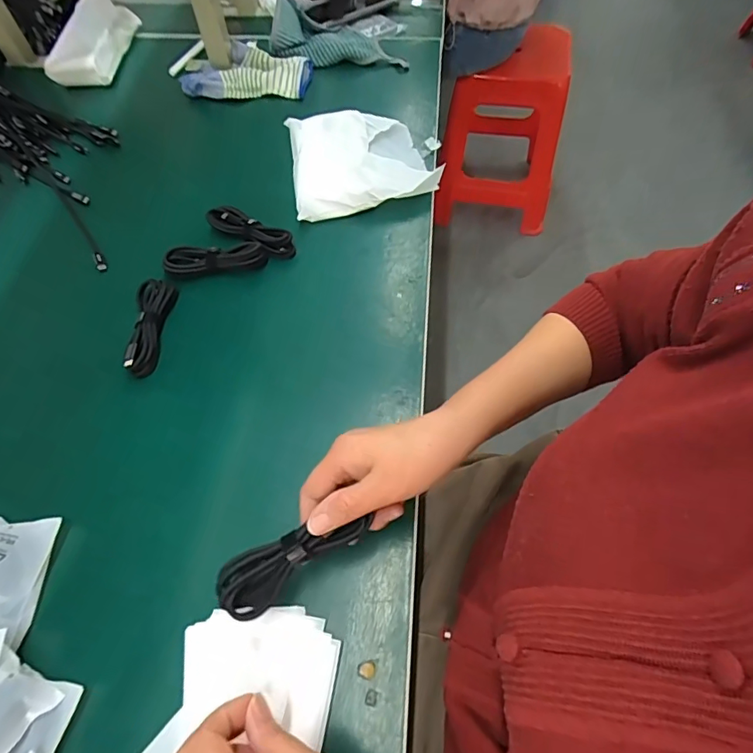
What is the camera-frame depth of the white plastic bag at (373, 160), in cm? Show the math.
Edge pixels: (293, 166), (443, 166)
True size parallel to the image plane: about 18.5 cm
Apparent size = 443 - 293 = 150 px
Focal length: about 460 px
Distance from the camera = focal length * true size / apparent size = 460 * 18.5 / 150 = 56.7 cm
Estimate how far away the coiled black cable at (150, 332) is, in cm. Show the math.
Edge pixels: (163, 280), (133, 376)
True size parallel to the image plane: about 10.0 cm
Apparent size = sqrt((163 - 133)^2 + (376 - 280)^2) = 101 px
Distance from the camera = focal length * true size / apparent size = 460 * 10.0 / 101 = 45.5 cm
